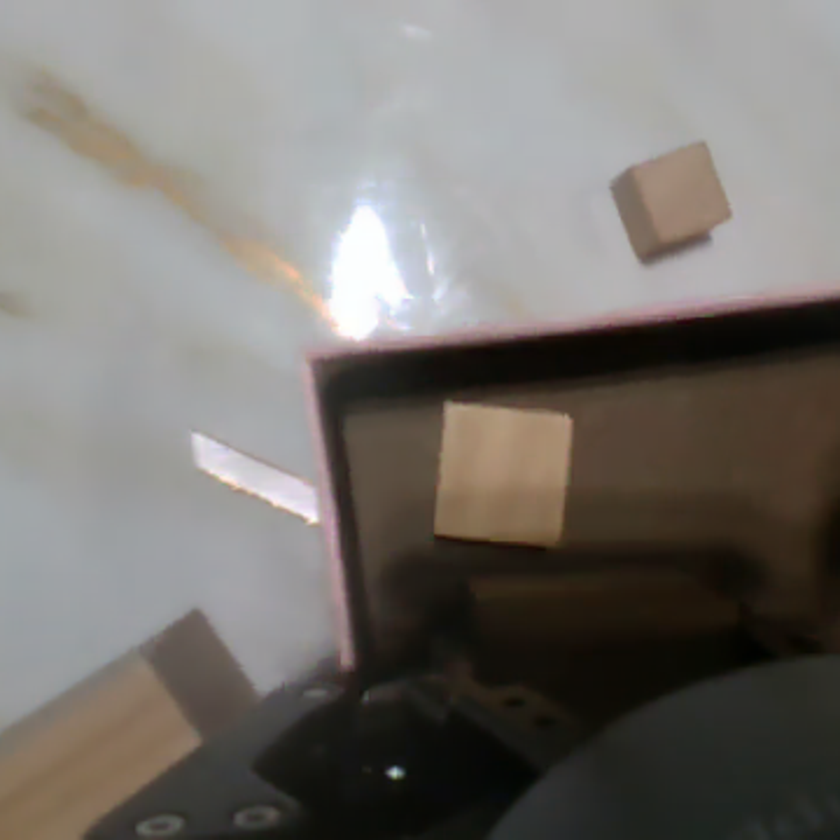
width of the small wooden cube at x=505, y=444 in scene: 2.9 cm
